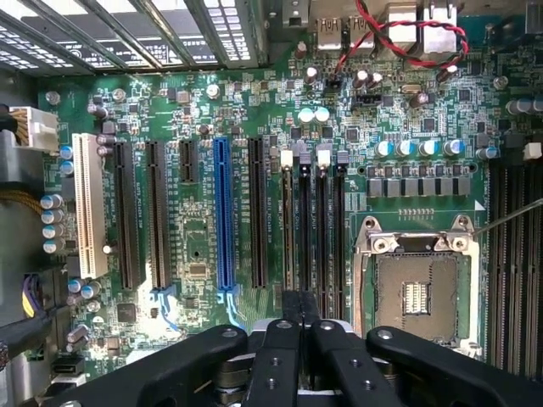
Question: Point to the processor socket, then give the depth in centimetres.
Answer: column 417, row 284, 20.5cm

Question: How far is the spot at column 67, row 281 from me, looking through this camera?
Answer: Approximately 21.1cm

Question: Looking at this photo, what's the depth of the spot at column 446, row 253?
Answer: Approximately 20.3cm

